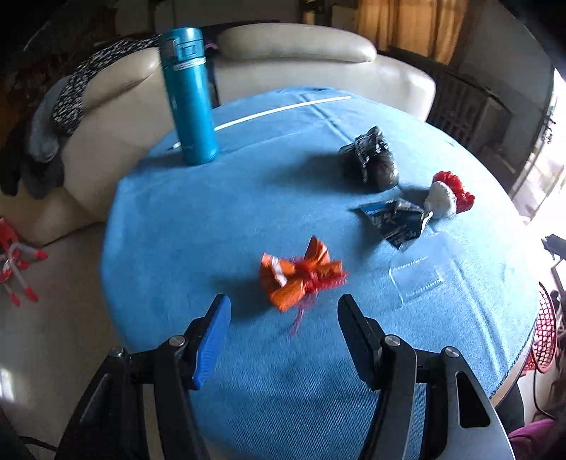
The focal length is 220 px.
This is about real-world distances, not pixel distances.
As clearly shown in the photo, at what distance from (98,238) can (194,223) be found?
103.7 cm

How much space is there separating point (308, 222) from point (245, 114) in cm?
34.1

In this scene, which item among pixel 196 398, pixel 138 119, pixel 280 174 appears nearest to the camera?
pixel 196 398

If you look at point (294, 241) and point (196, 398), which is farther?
point (294, 241)

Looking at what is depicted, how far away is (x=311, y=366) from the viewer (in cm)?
14.6

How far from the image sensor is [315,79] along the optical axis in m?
0.53

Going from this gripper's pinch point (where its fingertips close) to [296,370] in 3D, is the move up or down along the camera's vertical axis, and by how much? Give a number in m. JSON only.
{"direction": "down", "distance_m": 0.062}

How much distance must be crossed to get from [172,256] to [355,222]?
7.78 inches

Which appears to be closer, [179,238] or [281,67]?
[179,238]

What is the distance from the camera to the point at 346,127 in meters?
0.39

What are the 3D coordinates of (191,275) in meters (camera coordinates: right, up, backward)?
(-0.085, -0.031, -0.188)

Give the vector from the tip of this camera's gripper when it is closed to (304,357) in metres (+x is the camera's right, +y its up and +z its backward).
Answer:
(0.017, -0.054, -0.019)

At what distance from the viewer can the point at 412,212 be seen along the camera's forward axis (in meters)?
0.20

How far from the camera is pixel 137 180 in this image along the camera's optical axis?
27.6 cm

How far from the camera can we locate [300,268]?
0.17m

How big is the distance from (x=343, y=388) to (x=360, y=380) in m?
0.01

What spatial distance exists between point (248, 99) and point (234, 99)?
0.08m

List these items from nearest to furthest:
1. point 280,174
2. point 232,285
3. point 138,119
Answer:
point 232,285, point 280,174, point 138,119

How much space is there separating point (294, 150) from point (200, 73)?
186mm

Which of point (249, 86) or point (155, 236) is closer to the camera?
point (155, 236)

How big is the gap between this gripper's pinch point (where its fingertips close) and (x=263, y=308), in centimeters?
5.0

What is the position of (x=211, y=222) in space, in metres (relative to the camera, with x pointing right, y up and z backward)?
(-0.077, 0.021, -0.226)

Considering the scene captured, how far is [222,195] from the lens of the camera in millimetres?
252

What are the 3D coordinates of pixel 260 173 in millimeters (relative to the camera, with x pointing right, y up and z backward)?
(-29, 91, -279)

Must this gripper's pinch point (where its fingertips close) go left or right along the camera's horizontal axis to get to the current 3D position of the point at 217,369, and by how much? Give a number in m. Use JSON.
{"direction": "left", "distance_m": 0.050}

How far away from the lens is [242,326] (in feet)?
0.54

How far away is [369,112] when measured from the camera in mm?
465
